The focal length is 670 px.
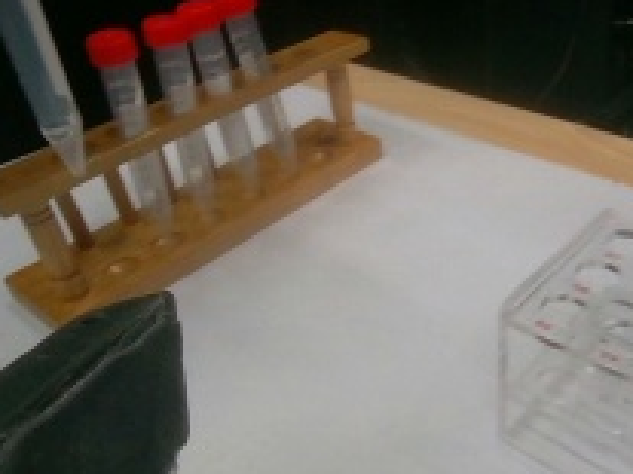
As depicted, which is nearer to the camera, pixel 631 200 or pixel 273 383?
pixel 273 383

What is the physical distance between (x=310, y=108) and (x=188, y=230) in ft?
0.671

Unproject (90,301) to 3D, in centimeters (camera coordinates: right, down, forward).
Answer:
(-11.5, 3.4, 37.1)

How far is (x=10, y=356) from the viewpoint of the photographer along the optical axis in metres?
0.368

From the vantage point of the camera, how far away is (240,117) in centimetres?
40.5

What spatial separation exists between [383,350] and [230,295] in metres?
0.100

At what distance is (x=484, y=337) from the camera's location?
31.3 cm

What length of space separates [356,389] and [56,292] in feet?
0.586

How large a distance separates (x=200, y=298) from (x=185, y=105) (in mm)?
104

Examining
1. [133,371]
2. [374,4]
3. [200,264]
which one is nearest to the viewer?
[133,371]

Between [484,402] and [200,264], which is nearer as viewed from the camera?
[484,402]

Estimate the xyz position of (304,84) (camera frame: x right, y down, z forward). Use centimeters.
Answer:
(-0.9, -14.9, 67.7)

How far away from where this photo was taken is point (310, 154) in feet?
1.542

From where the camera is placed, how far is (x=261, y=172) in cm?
46.0

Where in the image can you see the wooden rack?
(181,169)

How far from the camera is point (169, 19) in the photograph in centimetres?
35.9

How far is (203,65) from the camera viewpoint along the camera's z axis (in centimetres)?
38.3

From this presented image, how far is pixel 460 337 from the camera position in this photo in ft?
1.039
